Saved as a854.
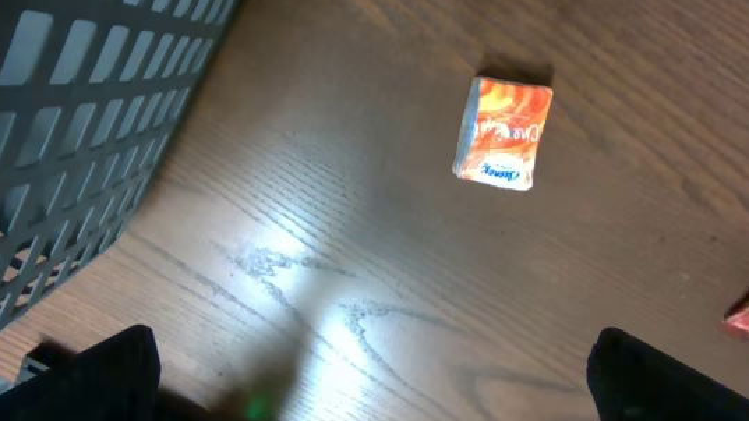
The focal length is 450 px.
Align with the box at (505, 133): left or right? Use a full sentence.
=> Relative to the end effector, the box at (505, 133) falls on the right.
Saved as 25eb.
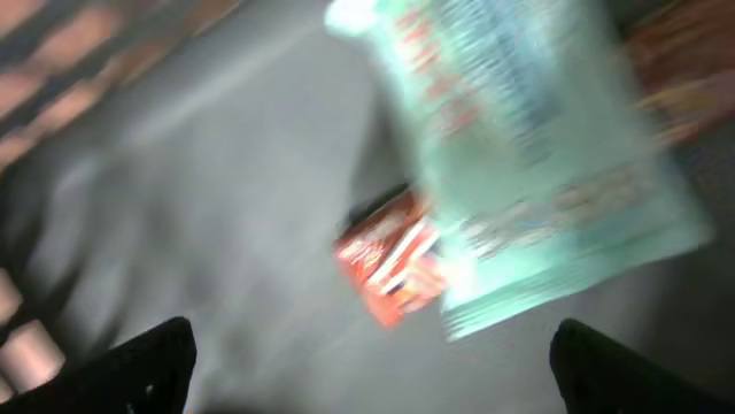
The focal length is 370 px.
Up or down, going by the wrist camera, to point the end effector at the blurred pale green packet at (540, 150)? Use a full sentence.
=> In image space, the end effector points at the blurred pale green packet at (540, 150) after moving up.
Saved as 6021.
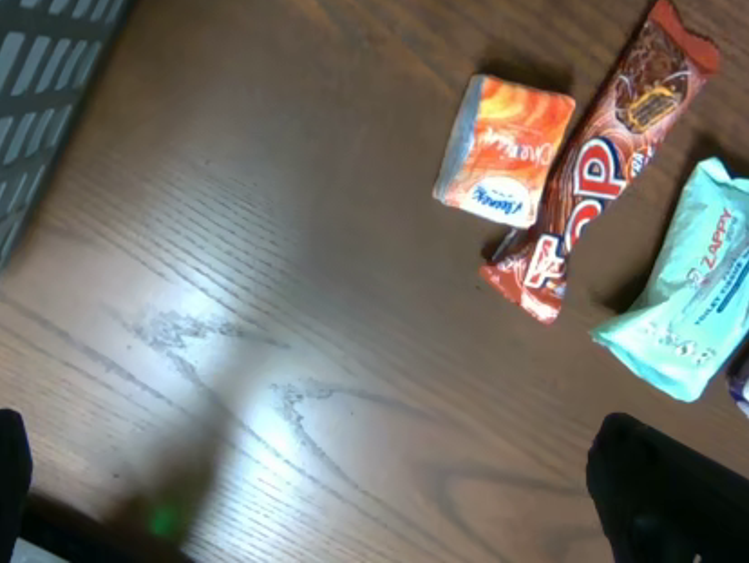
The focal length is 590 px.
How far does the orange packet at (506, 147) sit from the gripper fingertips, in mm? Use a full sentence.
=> The distance separating the orange packet at (506, 147) from the fingertips is 255 mm.
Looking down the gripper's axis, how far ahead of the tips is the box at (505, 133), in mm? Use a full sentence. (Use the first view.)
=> Projected onto the approach axis, the distance from the fingertips to the box at (505, 133) comes to 234 mm.
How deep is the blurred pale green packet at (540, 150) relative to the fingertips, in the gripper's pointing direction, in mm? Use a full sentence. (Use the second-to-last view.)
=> Along the tool axis, the blurred pale green packet at (540, 150) sits beyond the tool tip by 41 mm.
